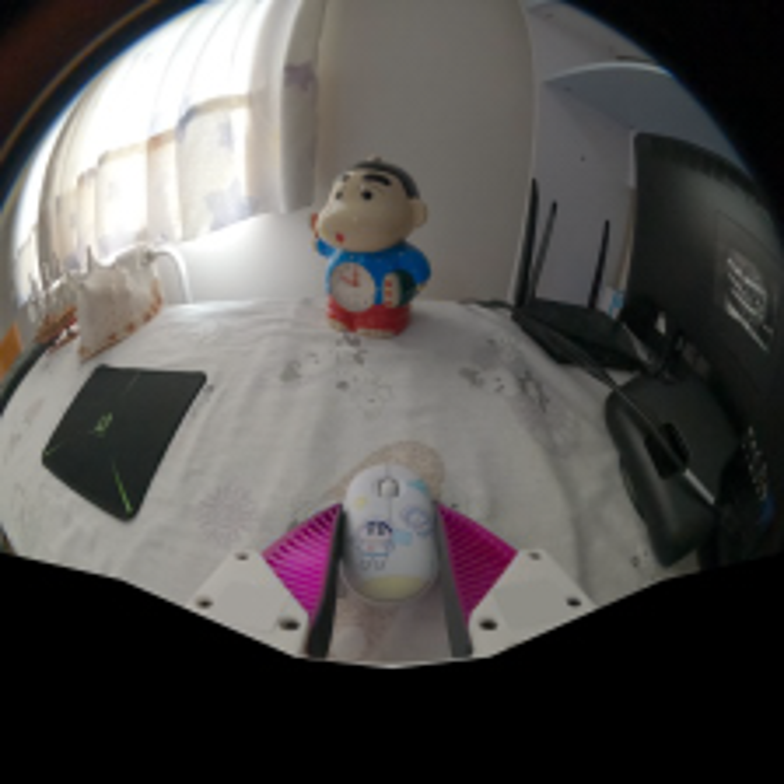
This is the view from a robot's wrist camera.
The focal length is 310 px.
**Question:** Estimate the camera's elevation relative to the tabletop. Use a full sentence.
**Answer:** The lens's height over the tabletop is 20.5cm.

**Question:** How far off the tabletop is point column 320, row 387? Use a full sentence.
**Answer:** Measured up from the tabletop, point column 320, row 387 is at 0.0cm.

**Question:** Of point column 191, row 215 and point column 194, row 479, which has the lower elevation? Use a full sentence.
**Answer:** The one that's lower is point column 194, row 479.

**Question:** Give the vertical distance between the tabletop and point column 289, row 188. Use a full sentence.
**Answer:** Relative to the tabletop, the height of point column 289, row 188 is 18.0cm.

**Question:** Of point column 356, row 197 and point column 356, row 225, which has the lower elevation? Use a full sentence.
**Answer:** Of point column 356, row 197 and point column 356, row 225, point column 356, row 225 is lower.

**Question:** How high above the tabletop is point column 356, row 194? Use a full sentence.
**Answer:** Relative to the tabletop, the height of point column 356, row 194 is 18.0cm.

